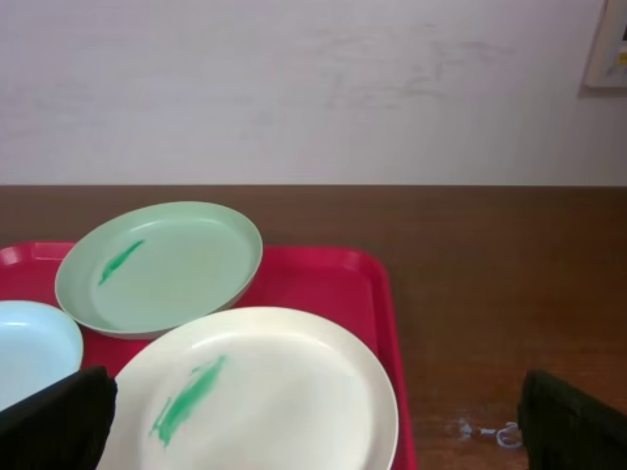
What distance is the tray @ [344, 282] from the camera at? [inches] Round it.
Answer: 16 in.
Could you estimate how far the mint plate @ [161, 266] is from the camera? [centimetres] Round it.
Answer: 43 cm.
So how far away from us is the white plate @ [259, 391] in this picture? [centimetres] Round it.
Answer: 30 cm.
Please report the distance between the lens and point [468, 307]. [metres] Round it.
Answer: 0.38 m.
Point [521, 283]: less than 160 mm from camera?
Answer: No.
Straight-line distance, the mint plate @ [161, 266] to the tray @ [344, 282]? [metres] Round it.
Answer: 0.19 m.
